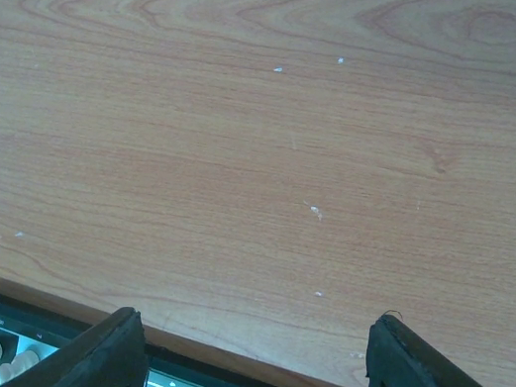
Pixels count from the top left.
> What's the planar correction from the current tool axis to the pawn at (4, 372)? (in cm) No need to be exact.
left 15 cm; down 12 cm
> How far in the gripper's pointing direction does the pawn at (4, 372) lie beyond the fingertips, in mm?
84 mm
